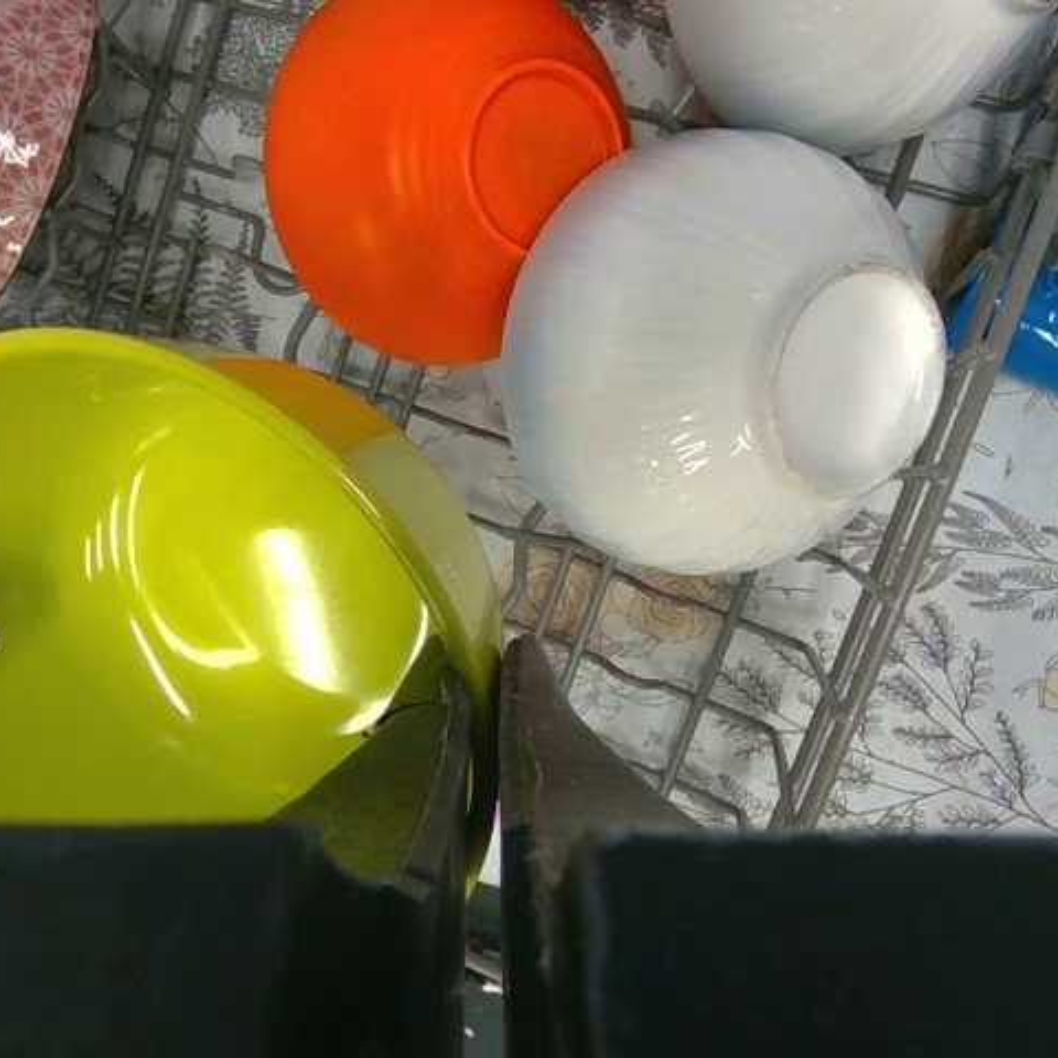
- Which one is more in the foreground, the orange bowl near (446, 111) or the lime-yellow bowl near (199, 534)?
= lime-yellow bowl
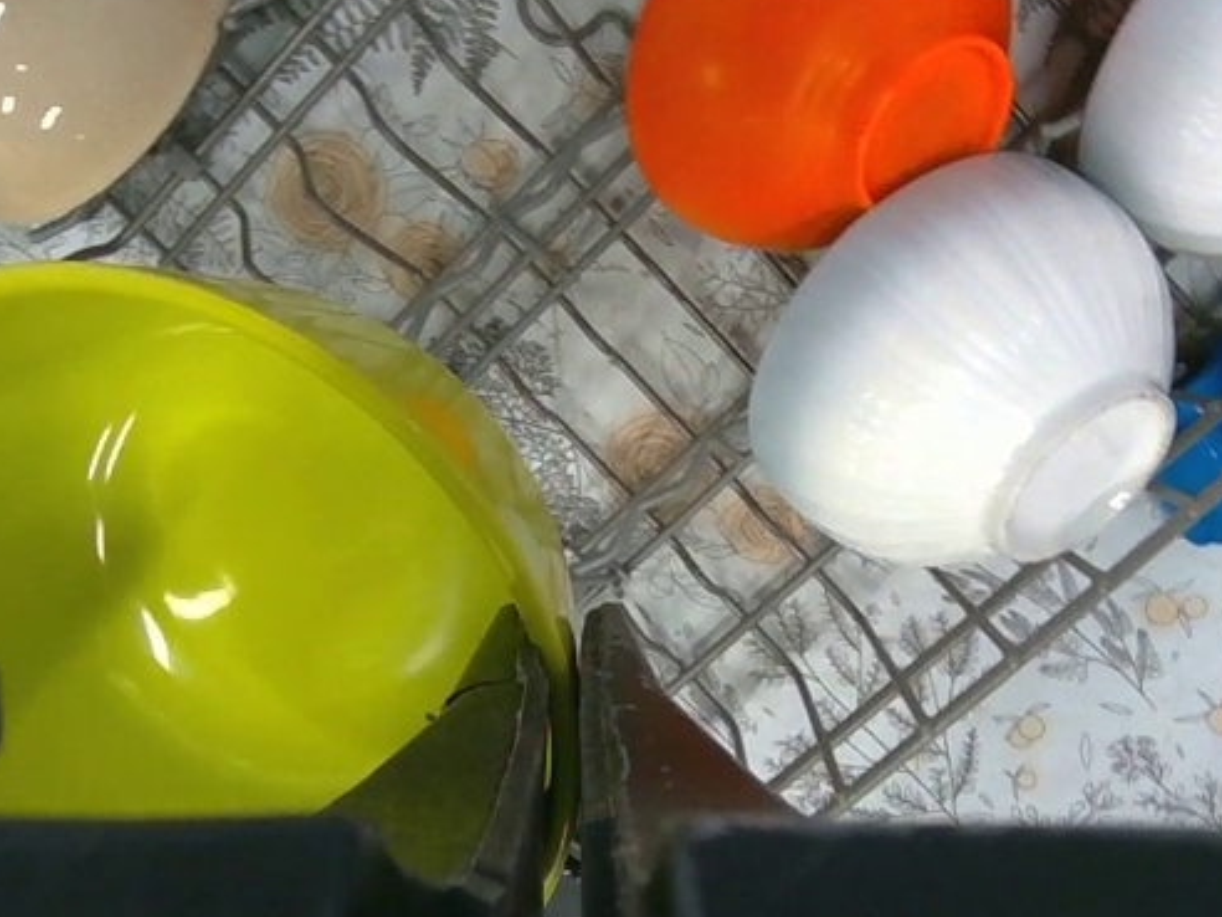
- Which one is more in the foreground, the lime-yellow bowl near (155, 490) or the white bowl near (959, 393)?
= lime-yellow bowl
